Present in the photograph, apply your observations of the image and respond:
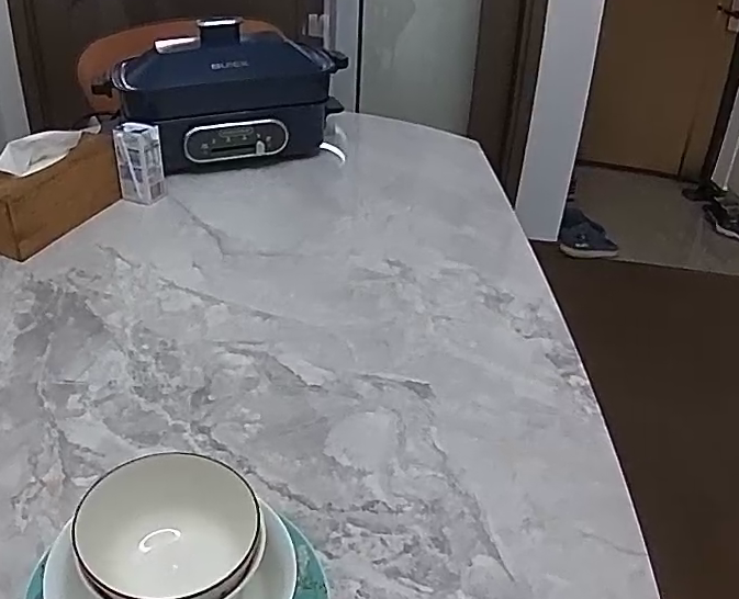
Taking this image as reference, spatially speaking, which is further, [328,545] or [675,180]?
[675,180]

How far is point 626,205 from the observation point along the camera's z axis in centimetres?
292.4

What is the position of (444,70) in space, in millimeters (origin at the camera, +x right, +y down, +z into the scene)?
(269, -783, 2201)

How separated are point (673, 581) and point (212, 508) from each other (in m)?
1.351

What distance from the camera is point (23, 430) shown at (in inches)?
21.64

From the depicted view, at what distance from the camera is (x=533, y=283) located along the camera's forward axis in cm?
81.8

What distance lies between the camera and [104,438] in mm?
554

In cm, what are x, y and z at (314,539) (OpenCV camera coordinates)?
(-4.0, 18.1, 48.9)

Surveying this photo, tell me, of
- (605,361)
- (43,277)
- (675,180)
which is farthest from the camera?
(675,180)

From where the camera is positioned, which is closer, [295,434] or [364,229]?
[295,434]

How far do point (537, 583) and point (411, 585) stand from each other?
100mm

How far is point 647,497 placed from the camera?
154.9cm

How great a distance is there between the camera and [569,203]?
281.5 cm

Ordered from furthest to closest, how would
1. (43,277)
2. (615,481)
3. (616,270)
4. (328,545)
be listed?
1. (616,270)
2. (43,277)
3. (615,481)
4. (328,545)

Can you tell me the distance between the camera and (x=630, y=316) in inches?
86.34

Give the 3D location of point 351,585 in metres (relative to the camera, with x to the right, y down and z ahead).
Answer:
(-0.009, 0.206, 0.458)

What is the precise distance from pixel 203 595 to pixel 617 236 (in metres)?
2.622

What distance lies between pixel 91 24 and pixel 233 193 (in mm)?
1371

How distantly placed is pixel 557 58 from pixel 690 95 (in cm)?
154.1

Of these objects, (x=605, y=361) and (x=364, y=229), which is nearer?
(x=364, y=229)

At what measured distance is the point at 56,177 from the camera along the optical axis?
79.7cm

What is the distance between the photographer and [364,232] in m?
0.881

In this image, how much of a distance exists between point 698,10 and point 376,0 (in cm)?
181.5
